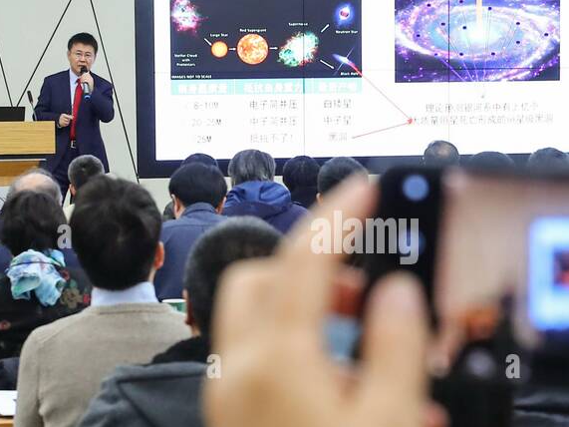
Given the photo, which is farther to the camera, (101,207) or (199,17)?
(199,17)

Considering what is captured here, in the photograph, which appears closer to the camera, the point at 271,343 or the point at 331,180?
the point at 271,343

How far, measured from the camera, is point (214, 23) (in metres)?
8.36

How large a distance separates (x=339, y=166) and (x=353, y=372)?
171 inches

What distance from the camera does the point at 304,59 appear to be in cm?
841

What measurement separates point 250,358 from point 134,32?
26.8ft

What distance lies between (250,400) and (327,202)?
0.10 meters

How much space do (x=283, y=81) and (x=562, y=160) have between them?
325cm

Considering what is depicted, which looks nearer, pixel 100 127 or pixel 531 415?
pixel 531 415

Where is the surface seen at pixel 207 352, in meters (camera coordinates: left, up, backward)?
(0.12, -0.23, -2.13)

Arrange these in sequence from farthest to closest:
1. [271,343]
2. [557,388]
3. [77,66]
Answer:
[77,66] > [557,388] > [271,343]

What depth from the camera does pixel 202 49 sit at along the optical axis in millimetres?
8380

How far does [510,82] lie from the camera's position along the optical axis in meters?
8.51

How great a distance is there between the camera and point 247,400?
0.41 m

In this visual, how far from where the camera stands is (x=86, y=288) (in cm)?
381

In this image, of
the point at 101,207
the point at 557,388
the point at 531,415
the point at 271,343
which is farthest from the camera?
the point at 101,207

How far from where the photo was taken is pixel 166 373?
2.04 m

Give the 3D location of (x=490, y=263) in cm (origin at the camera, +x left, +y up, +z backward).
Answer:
(-8, -2, -51)

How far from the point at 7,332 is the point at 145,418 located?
5.81 ft

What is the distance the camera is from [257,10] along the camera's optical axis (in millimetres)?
8348

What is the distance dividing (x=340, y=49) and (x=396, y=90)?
44 centimetres

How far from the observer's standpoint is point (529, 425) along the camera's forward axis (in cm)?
184

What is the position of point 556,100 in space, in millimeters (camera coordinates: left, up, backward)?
(-1789, 745, -8600)
